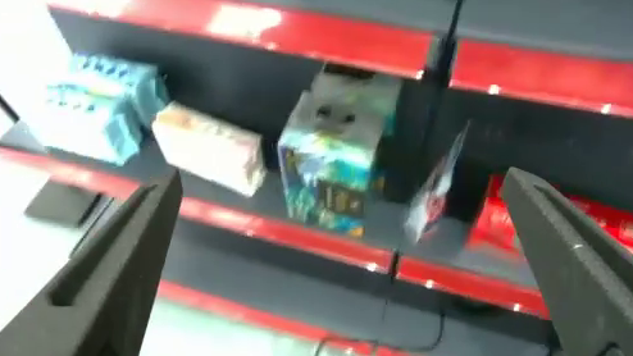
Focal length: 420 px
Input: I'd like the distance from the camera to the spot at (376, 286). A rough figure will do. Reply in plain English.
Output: The distance between the lens and the spot at (376, 286) is 40 inches.
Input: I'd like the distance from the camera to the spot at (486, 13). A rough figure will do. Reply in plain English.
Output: The distance between the lens and the spot at (486, 13) is 16 inches.
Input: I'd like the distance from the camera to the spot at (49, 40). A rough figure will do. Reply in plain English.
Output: The distance between the lens and the spot at (49, 40) is 39 inches.
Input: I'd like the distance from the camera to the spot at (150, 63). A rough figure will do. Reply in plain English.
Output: The distance between the lens and the spot at (150, 63) is 36 inches.
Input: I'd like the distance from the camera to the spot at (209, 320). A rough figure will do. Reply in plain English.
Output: The distance between the lens and the spot at (209, 320) is 44 inches.
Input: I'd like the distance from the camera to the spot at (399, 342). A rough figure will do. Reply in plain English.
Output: The distance between the lens and the spot at (399, 342) is 37 inches.
